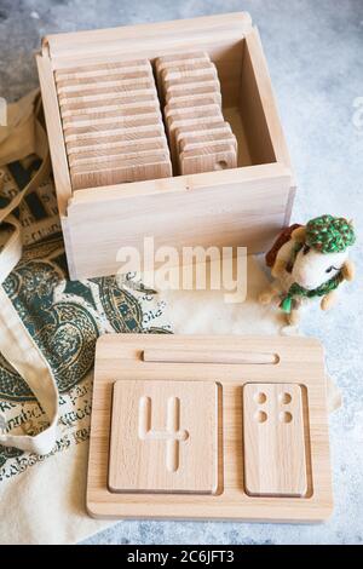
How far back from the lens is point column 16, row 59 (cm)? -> Roughly 150 cm.
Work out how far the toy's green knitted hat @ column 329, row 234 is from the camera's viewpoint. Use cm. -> Roughly 121 cm.
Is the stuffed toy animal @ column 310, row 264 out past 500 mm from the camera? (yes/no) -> Yes.
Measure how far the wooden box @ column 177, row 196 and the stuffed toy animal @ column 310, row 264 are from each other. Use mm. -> Roughly 151 mm.
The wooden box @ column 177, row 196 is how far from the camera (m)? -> Roughly 1.25 m.
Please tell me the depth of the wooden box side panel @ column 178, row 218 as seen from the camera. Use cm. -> Roughly 129 cm.
